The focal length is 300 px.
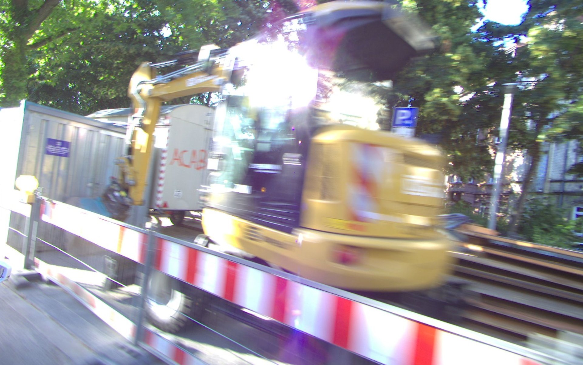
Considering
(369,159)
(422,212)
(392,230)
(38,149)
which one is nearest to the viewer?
(369,159)

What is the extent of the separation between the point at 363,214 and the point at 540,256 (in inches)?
143

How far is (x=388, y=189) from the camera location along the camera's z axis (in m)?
2.01

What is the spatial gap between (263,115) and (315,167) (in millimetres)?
603

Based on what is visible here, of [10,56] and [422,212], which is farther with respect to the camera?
[10,56]

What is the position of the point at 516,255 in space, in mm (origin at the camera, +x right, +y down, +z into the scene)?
(2733, 765, 3654)

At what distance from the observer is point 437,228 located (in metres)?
2.37

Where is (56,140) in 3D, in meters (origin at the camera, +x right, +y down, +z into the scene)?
(-3.77, -0.78, 4.78)

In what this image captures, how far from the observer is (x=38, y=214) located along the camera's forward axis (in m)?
3.82

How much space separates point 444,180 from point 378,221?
35.5 inches

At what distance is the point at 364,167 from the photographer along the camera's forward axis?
1.93 m

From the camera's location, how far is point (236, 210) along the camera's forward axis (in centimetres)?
263

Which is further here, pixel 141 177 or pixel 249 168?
pixel 141 177

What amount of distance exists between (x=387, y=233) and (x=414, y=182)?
418 mm

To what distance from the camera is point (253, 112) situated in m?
2.45

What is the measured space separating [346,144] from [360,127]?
0.24m

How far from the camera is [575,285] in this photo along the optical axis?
323cm

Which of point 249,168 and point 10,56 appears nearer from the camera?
point 249,168

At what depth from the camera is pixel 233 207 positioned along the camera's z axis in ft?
8.71

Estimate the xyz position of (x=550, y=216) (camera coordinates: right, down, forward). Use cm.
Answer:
(891, 87, 1034)

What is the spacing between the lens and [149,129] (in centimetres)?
473

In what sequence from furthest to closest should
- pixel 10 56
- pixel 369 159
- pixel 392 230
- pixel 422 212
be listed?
pixel 10 56 → pixel 422 212 → pixel 392 230 → pixel 369 159

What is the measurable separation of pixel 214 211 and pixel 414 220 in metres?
1.88
